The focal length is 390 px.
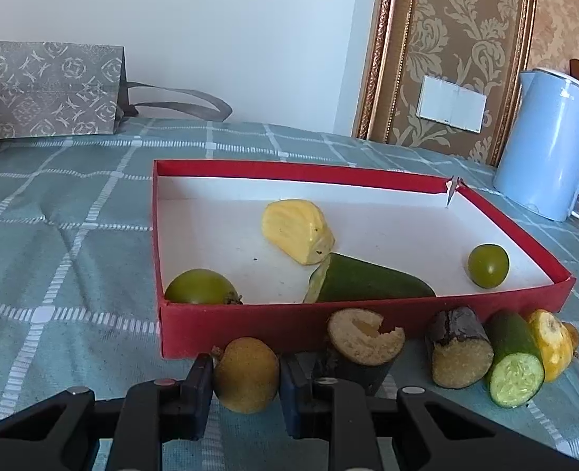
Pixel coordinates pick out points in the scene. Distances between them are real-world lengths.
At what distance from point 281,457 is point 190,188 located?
23.7cm

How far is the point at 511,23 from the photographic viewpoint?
2.327ft

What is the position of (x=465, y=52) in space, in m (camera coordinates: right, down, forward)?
(0.387, -0.397, 0.726)

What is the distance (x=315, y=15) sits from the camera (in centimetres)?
72.2

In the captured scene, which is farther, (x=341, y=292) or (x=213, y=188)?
(x=213, y=188)

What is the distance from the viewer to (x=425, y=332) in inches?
8.27

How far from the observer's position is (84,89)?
42.8 centimetres

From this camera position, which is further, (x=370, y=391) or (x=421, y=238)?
(x=421, y=238)

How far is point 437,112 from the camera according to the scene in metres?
0.775

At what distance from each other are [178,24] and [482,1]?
2.114 feet

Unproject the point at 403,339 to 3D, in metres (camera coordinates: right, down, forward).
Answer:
(0.051, 0.045, 0.165)

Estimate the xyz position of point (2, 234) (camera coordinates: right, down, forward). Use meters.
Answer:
(-0.206, -0.005, 0.232)

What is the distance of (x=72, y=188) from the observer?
31.8 cm

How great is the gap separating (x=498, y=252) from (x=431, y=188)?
0.481ft

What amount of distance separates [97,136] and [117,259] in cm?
28.9

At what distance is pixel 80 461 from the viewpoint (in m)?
0.066

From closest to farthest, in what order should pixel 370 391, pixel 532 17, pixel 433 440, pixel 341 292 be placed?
1. pixel 433 440
2. pixel 370 391
3. pixel 341 292
4. pixel 532 17

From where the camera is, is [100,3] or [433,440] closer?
[433,440]

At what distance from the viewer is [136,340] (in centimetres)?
17.7

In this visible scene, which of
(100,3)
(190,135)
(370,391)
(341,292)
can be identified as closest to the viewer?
(370,391)

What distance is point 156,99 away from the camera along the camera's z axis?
58.2cm

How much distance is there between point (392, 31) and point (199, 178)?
1.849 feet

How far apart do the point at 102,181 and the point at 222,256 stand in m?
0.169
